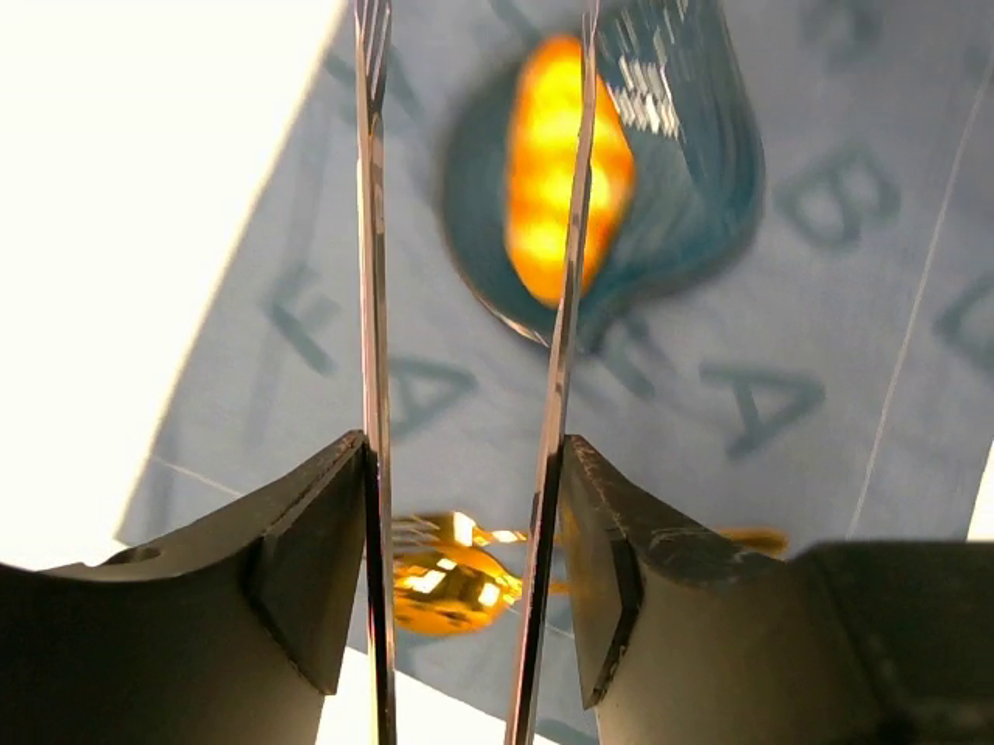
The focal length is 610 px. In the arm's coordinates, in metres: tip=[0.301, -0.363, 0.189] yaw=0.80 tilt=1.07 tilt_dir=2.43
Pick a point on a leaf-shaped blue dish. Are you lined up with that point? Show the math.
Leaf-shaped blue dish: at (691, 135)
Going straight down, the gripper lands at: (513, 471)
Offset right in the picture ≈ 0.097 m
Offset up in the picture ≈ 0.177 m
Picture right, in the arm's axes = (cos(yaw), sin(yaw)) = (cos(0.80), sin(0.80)) = (0.697, 0.717)
Picture up, in the arm's axes = (-sin(yaw), cos(yaw)) = (-0.717, 0.697)
Move = offset right · picture right + offset up · picture up = 0.097 · (0.697, 0.717) + 0.177 · (-0.717, 0.697) = (-0.059, 0.193) m
New position = tip + move = (0.301, -0.363) + (-0.059, 0.193) = (0.242, -0.170) m
Distance to move = √((-0.059)² + 0.193²) = 0.202 m
Lined up (within 0.02 m)? 0.202 ≥ 0.02, so no
